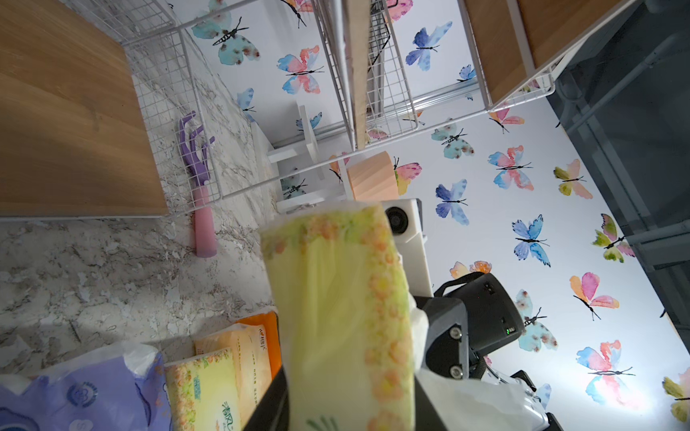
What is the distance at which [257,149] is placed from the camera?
29.35 inches

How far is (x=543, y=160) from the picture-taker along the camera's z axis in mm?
845

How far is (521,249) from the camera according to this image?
2.553ft

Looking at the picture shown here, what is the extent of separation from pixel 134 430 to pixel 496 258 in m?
0.837

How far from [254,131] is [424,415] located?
0.795 metres

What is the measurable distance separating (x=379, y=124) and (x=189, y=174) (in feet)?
2.255

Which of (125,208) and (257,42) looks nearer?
(125,208)

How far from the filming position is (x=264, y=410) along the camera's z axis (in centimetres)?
6.9

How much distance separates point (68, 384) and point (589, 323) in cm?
99.1

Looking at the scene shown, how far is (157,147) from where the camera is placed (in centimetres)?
34.2

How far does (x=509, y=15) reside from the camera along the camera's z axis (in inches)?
10.19

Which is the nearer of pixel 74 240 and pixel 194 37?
pixel 74 240

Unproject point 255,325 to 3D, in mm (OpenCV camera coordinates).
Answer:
(-126, 146, 375)

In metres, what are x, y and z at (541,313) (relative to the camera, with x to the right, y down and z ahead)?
(0.530, 0.249, 0.725)

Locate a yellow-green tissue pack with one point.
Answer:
[341, 310]

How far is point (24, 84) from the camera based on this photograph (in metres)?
0.196

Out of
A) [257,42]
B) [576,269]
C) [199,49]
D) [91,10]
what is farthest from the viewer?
[576,269]

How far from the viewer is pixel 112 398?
160mm
